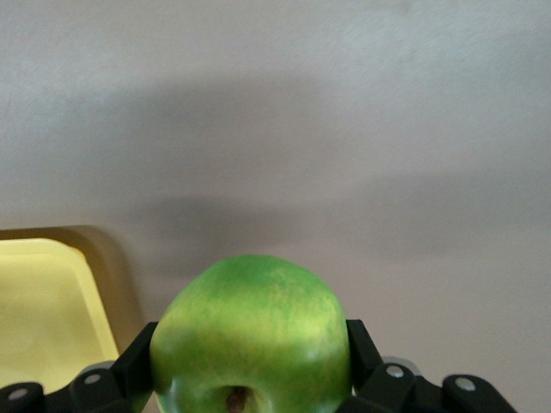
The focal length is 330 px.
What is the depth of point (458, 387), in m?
0.096
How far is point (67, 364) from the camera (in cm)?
35.9
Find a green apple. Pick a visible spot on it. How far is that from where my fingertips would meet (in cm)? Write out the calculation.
Where the fingertips would meet: at (255, 329), depth ≈ 16.4 cm
Green apple: at (251, 339), depth ≈ 11.2 cm
Forward = object depth − fingertip depth = 11.2 − 16.4 = -5.2 cm
Right of the fingertips ≈ 0.2 cm
Down from the fingertips ≈ -1.6 cm
Straight-line distance = √(forward² + right² + down²) = √((-5.2)² + 0.2² + (-1.6)²) = 5.4 cm
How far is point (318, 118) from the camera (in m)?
0.257
